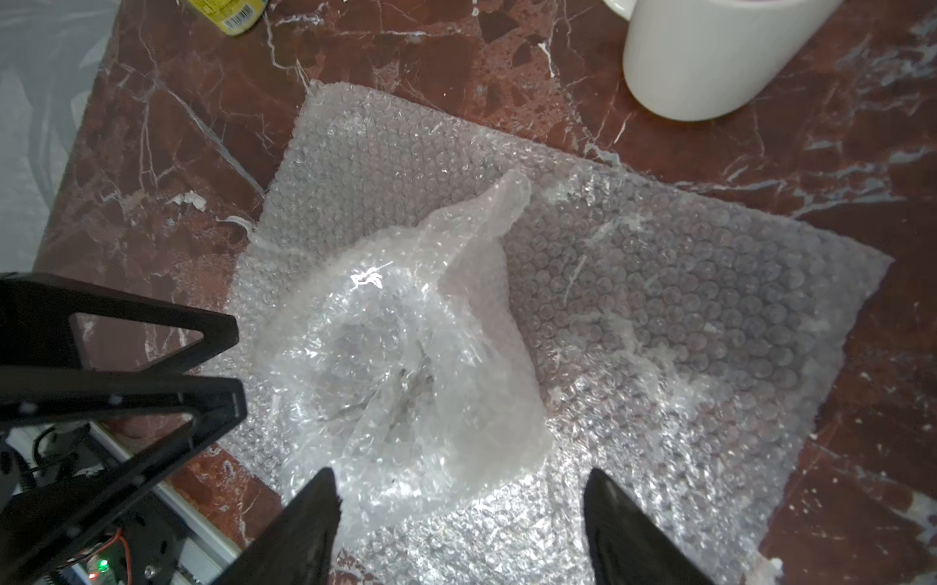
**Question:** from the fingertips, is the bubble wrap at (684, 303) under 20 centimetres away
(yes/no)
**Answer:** yes

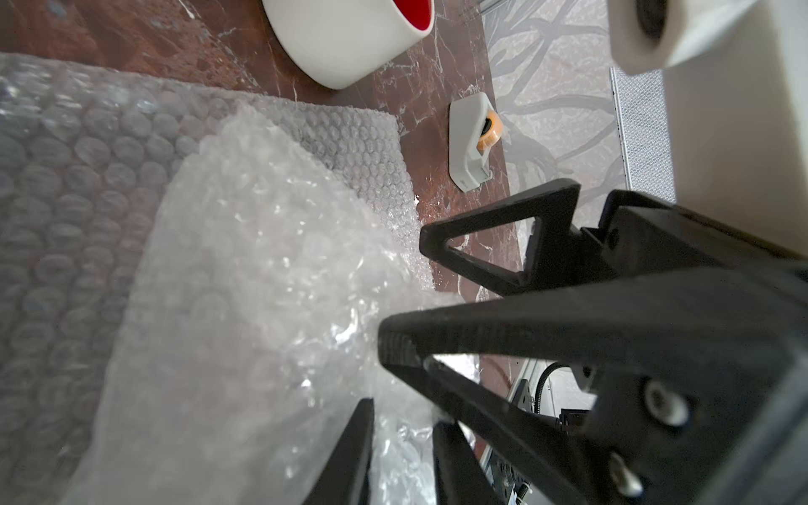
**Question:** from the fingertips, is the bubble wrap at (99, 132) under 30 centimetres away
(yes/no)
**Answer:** yes

